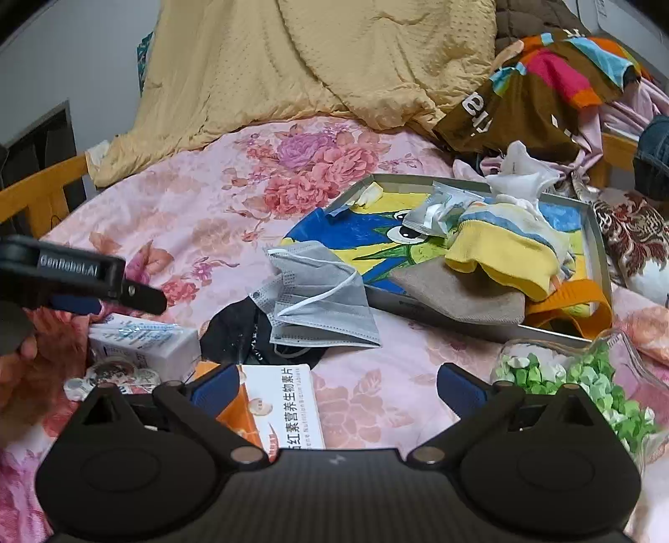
Along the camera's viewing axis, how much farther is the spot at pixel (x=238, y=159) than the spot at pixel (x=167, y=312)?
Answer: around 31.7 cm
Depth estimate for the spot at pixel (x=501, y=52), please.
Answer: around 49.4 cm
How far away does the spot at pixel (x=309, y=313) sit from the point where this was shot?
Answer: around 23.8 cm
Judge whether the spot at pixel (x=237, y=284) lies more than 70 cm away from the camera. Yes or no?
Answer: no
How far into the scene is the spot at pixel (x=97, y=127), counting from the camera?
Answer: around 97.2 cm
